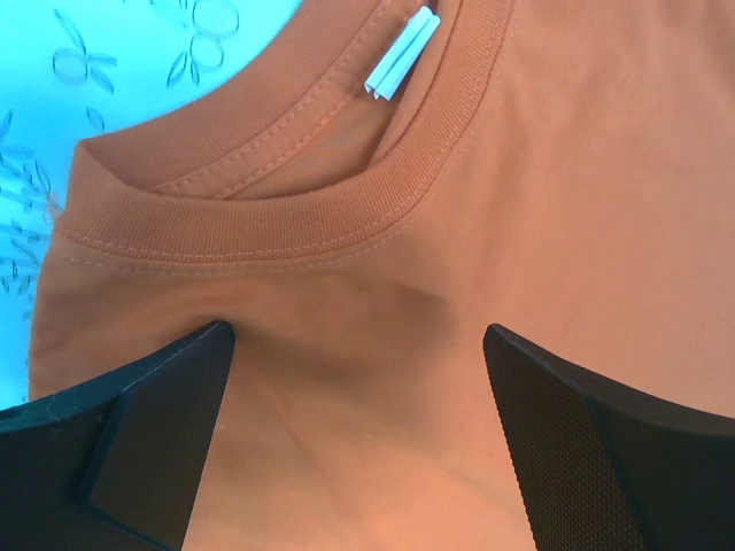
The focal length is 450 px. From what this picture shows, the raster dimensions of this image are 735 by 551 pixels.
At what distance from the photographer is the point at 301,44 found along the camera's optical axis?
13.4 centimetres

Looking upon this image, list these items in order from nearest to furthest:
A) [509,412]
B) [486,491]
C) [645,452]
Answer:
[645,452], [509,412], [486,491]

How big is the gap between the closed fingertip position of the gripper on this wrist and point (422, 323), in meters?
0.028

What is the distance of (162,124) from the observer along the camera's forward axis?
0.429ft

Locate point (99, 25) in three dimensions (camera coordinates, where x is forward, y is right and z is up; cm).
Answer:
(12.2, -7.1, 6.9)

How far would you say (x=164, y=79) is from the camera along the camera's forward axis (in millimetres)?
128

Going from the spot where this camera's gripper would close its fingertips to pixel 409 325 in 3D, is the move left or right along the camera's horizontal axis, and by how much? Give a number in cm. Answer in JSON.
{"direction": "right", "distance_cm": 2.0}

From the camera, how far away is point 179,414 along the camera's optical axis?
0.356 feet

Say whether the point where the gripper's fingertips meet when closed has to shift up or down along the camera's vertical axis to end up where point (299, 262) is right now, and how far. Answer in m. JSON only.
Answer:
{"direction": "up", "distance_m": 0.023}

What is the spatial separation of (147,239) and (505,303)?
0.419 feet

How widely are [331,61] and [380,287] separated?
73 mm

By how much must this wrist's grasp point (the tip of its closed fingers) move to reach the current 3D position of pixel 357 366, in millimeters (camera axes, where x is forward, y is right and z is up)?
(10, 1, -13)

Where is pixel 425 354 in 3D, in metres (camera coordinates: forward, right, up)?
(0.166, 0.025, -0.027)

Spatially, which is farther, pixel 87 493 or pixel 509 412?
pixel 509 412

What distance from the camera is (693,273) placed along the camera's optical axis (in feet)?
0.632

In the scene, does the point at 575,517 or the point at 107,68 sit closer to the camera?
the point at 575,517

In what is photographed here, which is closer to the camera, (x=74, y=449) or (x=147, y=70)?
(x=74, y=449)

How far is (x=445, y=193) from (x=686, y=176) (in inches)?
4.18

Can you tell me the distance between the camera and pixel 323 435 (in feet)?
0.540

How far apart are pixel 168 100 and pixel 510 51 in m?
0.111

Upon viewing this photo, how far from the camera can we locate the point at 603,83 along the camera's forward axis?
0.527 ft

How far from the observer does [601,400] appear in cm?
8.3

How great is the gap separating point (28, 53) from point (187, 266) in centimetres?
7.0

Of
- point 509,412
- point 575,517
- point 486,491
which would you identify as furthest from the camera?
point 486,491

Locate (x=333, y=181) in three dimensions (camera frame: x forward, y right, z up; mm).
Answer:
(147, -8, 32)

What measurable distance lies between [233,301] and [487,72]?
11.2cm

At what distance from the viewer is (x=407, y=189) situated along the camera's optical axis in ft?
0.483
